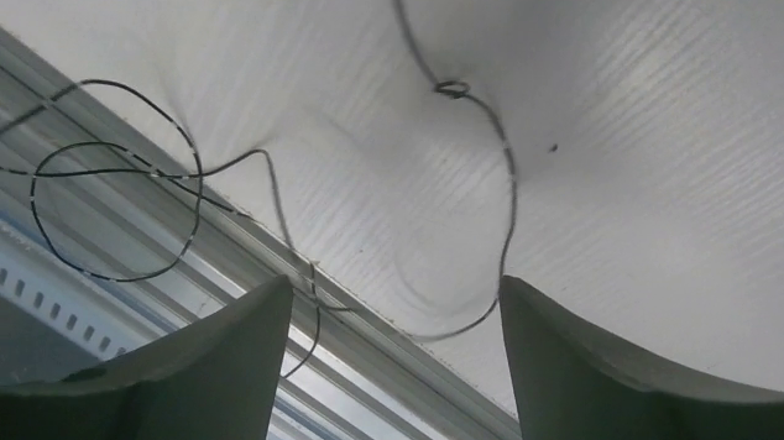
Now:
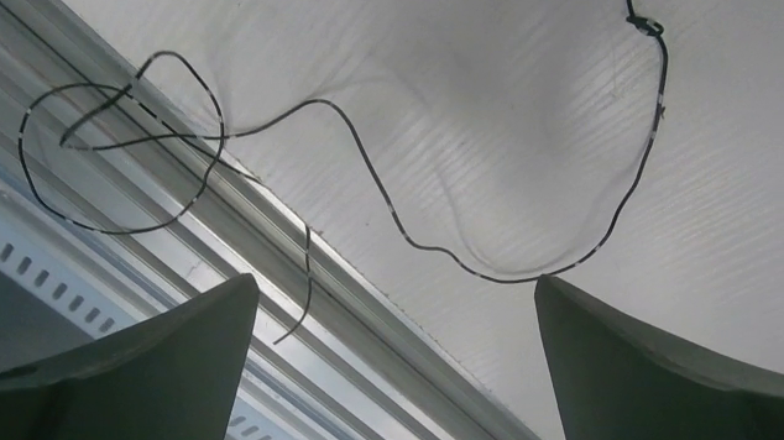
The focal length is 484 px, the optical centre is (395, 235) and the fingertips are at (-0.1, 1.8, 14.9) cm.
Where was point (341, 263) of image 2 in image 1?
[346, 291]
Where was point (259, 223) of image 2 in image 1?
[263, 255]
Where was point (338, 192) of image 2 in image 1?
[328, 220]
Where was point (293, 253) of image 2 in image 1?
[300, 283]
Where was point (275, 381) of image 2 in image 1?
[296, 411]
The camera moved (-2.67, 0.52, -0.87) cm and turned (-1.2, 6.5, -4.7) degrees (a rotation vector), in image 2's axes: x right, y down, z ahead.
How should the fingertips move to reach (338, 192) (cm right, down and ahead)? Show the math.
In image 1: (328, 220)
Lens distortion: small
With the camera's turn undone = (328, 220) rotated by (1.2, -6.5, 4.7) degrees = (273, 202)
Disparity in x = 273 − 338 = -65 px
Pixels from centre = 273 − 395 = -122 px
Depth = (focal length × move right − pixels from centre × move ahead) ÷ disparity = (484 × (-2.67) − (-122) × (-0.87)) ÷ (-65) = (-1292.28 − 106.14) ÷ (-65) = -1398.42 ÷ (-65) = 21.5 cm
Right of the camera = (x − centre x) × depth ÷ focal length = (338 − 395) × 21.5 ÷ 484 = -2.5 cm
Down from the camera = (y − centre y) × depth ÷ focal length = (192 − 235) × 21.5 ÷ 484 = -1.9 cm
Offset = (right, down, depth) − fingertips = (-2.5, -1.9, 21.5) − (-0.1, 1.8, 14.9) = (-2.4, -3.7, 6.6) cm
Would closing now pinch that exact spot? no
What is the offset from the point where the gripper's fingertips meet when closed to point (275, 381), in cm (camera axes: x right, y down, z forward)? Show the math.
In image 1: (296, 411)
Lens distortion: small
With the camera's turn undone = (296, 411) rotated by (1.2, -6.5, 4.7) degrees = (224, 394)
Disparity in x = 224 − 275 = -51 px
Pixels from centre = 224 − 395 = -171 px
Depth = (focal length × move right − pixels from centre × move ahead) ÷ disparity = (484 × (-2.67) − (-171) × (-0.87)) ÷ (-51) = (-1292.28 − 148.77) ÷ (-51) = -1441.05 ÷ (-51) = 28.3 cm
Right of the camera = (x − centre x) × depth ÷ focal length = (275 − 395) × 28.3 ÷ 484 = -7.0 cm
Down from the camera = (y − centre y) × depth ÷ focal length = (381 − 235) × 28.3 ÷ 484 = 8.5 cm
Offset = (right, down, depth) − fingertips = (-7.0, 8.5, 28.3) − (-0.1, 1.8, 14.9) = (-6.9, 6.7, 13.4) cm
Would closing now pinch that exact spot? no
